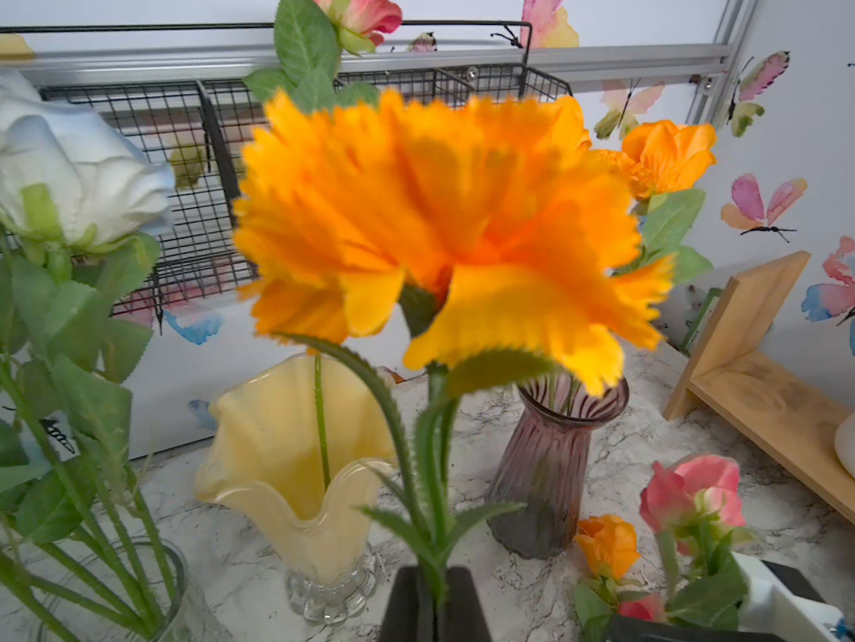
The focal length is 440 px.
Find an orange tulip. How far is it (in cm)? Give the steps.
Location: (607, 536)
Opposite edges: (584, 553), (636, 541)
Apparent span = sqrt((636 - 584)^2 + (553 - 541)^2) = 53 px
Physical span ≈ 5.2 cm
Depth = focal length * physical span / apparent span = 440 * 5.2 / 53 = 43.2 cm
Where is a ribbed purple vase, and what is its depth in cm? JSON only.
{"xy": [542, 466], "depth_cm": 40.4}
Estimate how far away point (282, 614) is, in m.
0.427
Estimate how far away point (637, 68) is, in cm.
58.8
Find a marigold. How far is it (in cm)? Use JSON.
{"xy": [468, 204], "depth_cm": 6.6}
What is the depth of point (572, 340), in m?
0.062
